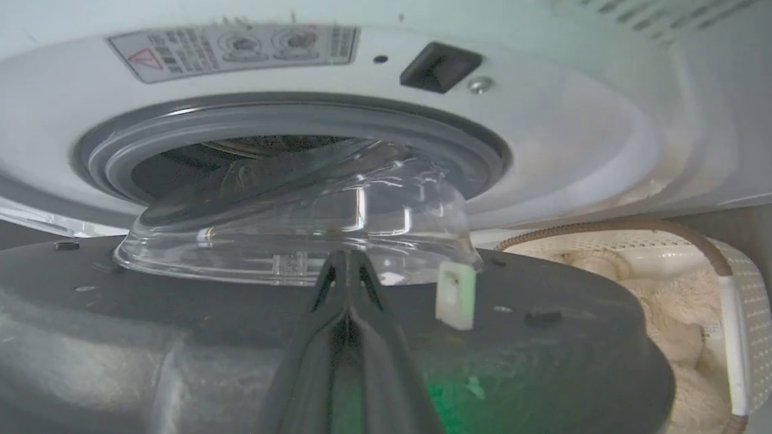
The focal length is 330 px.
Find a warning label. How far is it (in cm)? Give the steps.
Location: (233, 45)
Endpoints: (121, 59), (359, 36)
Apparent size = √((359 - 121)² + (59 - 36)²) = 239 px
True size ≈ 7.5 cm
Distance = focal length × true size / apparent size = 330 × 7.5 / 239 = 10.4 cm
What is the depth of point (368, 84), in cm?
12.2
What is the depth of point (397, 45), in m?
0.100
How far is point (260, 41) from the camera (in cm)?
9.8
